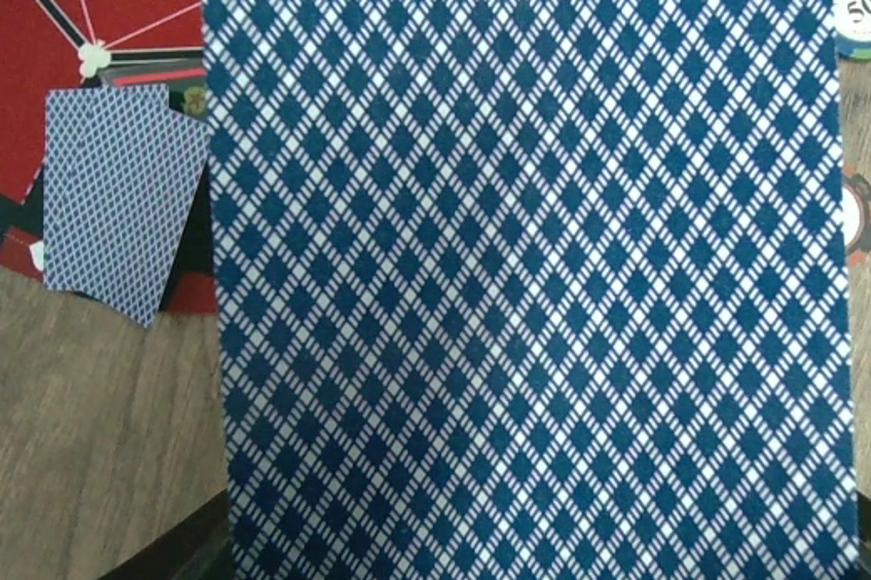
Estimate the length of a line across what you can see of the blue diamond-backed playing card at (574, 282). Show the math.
Physical size ~ 6.0 cm
Opposite edges: (218, 294), (848, 274)
Size in the image = sqrt((848 - 218)**2 + (294 - 274)**2) = 630 px
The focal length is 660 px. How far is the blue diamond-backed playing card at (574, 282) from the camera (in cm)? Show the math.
Distance = focal length * physical size / size in the image = 660 * 6.0 / 630 = 6.3 cm
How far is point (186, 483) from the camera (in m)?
0.260
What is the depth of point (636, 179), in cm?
6.4
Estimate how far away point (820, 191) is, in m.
0.062
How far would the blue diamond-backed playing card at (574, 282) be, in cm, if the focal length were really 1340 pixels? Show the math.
Distance = focal length * physical size / size in the image = 1340 * 6.0 / 630 = 12.8 cm
